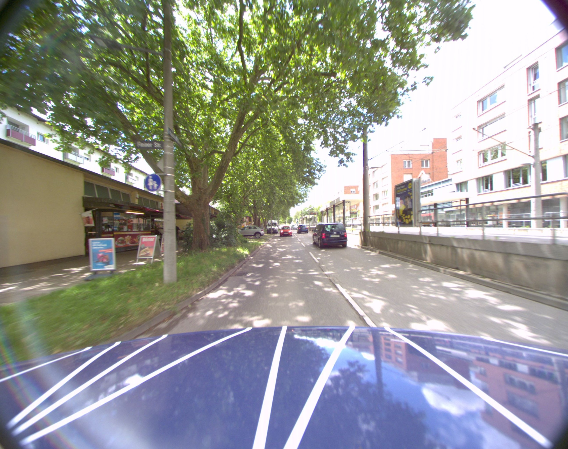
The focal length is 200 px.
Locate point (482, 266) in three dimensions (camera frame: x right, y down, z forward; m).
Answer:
(4.77, 0.96, 4.82)

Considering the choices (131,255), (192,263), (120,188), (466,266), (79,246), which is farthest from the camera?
(120,188)

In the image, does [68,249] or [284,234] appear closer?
[68,249]

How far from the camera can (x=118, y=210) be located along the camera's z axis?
411 inches

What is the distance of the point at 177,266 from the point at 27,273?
5.82 metres

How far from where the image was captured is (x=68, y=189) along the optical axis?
871 centimetres

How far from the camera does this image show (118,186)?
11665mm

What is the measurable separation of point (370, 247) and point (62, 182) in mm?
14884

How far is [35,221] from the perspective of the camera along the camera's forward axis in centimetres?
735

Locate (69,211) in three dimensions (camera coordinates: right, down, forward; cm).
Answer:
(-941, -65, 872)

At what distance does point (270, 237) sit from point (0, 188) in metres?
22.5

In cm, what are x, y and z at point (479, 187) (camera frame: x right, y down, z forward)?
(2159, -438, 2218)

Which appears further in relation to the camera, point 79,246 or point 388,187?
point 388,187

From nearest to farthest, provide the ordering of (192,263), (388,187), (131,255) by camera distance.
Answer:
1. (192,263)
2. (131,255)
3. (388,187)

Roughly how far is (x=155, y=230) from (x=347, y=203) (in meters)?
15.4

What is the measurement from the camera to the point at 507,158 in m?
18.9

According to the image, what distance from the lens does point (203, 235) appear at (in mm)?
10112

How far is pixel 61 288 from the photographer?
5.45 meters

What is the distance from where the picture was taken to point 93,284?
16.7ft

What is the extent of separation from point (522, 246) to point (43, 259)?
15.4m

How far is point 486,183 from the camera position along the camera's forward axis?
22.9 m

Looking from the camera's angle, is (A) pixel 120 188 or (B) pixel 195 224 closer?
(B) pixel 195 224

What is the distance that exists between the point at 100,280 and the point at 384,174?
155 feet
